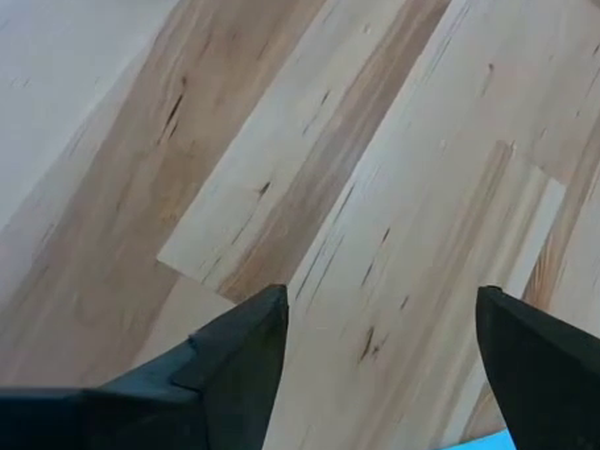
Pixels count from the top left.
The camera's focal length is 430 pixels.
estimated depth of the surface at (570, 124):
186 mm.
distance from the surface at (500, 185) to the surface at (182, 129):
131 mm.
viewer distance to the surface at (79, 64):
160 mm.
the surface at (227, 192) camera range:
161 mm.
